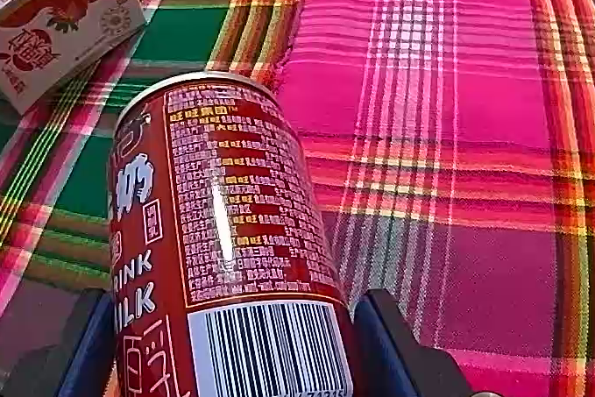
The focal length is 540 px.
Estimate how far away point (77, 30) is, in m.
0.21
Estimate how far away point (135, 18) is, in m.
0.23
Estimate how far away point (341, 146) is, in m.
0.17
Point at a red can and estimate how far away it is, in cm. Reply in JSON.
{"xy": [234, 332], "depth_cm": 8.8}
